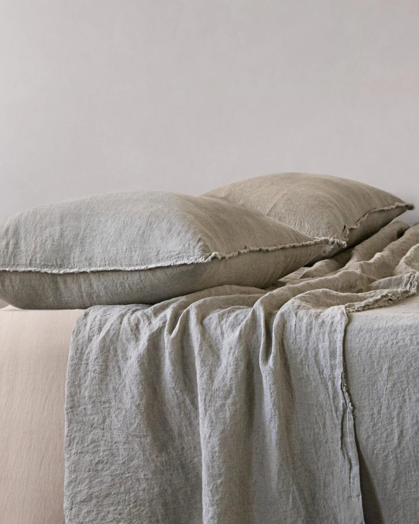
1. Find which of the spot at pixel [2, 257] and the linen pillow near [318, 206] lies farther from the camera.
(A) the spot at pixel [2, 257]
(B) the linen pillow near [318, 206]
B
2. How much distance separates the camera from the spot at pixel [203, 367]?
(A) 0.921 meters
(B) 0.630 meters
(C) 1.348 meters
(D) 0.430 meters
C
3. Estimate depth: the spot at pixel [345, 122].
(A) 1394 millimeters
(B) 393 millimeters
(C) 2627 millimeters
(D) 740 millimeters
C
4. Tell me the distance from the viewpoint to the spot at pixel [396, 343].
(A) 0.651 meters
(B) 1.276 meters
B
